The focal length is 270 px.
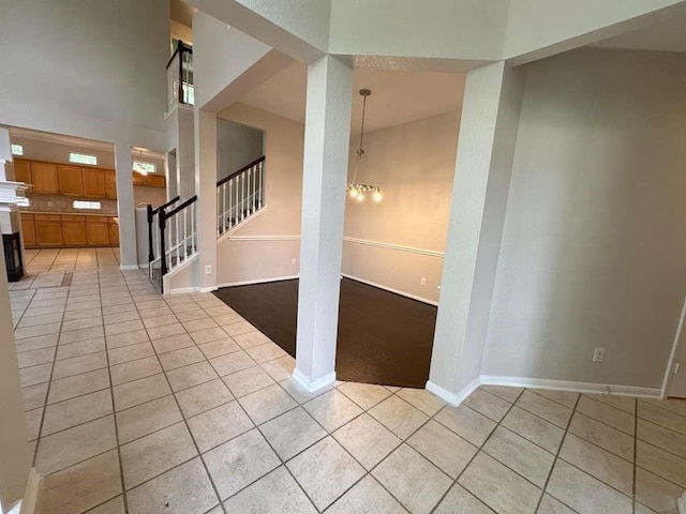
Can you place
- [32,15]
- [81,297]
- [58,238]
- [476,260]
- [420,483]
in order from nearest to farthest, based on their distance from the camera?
[420,483] → [476,260] → [81,297] → [32,15] → [58,238]

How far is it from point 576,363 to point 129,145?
7.42m

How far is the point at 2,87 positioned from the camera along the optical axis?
417 centimetres

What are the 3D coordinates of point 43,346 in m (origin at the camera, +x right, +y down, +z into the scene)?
(-2.70, 0.81, 2.44)

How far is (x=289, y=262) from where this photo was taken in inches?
211

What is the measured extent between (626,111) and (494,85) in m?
1.10

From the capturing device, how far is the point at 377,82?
314 centimetres

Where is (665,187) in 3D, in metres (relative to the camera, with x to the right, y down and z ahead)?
(2.38, -0.51, 2.00)

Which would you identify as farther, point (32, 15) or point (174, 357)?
point (32, 15)

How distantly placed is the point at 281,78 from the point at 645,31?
3156 millimetres

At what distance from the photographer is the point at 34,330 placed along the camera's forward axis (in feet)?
8.89

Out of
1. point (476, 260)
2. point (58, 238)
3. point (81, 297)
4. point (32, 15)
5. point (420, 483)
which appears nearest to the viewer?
point (420, 483)

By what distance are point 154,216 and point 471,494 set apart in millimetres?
6421

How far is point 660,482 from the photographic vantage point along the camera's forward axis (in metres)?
1.53

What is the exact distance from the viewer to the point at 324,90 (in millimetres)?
1770

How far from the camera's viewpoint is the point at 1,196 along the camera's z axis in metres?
3.75

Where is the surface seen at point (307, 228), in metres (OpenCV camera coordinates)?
(-0.26, -0.21, 1.99)

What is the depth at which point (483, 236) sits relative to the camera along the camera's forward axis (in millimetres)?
1899

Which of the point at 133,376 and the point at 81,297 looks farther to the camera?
the point at 81,297

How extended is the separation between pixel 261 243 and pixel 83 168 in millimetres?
6335

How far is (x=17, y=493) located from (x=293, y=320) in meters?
2.46

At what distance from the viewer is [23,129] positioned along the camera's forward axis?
4.37 meters

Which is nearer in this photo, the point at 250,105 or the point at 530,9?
the point at 530,9
